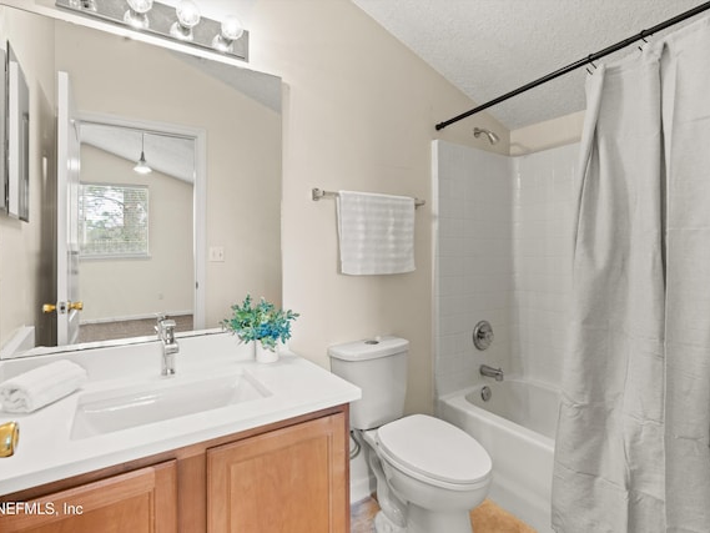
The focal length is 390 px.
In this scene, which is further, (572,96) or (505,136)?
(505,136)

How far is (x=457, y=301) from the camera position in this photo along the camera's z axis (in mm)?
2356

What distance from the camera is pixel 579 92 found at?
7.37ft

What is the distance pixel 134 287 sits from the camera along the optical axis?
142 cm

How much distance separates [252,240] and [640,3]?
6.19 feet

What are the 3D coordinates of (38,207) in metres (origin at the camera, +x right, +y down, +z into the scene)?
(-1.04, -0.19, 1.25)

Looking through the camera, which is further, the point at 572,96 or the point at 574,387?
the point at 572,96

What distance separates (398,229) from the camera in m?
2.07

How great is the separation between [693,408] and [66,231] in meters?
1.95

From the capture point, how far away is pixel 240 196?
163cm

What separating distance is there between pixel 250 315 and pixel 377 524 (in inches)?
44.7

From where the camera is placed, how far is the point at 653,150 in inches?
47.0

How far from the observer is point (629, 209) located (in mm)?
1271

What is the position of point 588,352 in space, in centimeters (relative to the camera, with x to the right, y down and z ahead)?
(77, 28, 131)

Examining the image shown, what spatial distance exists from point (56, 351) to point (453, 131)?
2.21 metres

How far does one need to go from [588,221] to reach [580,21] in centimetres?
109

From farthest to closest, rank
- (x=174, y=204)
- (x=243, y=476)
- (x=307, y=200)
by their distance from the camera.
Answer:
(x=307, y=200), (x=174, y=204), (x=243, y=476)

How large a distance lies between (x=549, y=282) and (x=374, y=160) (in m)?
1.41

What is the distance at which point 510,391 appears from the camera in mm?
2582

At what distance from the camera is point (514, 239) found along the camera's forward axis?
2.72 metres

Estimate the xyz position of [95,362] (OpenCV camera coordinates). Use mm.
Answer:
(-886, 327, 1310)

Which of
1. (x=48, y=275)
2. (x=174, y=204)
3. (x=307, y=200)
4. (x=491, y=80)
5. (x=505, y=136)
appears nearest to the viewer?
(x=48, y=275)

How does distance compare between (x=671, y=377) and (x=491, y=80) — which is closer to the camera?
(x=671, y=377)
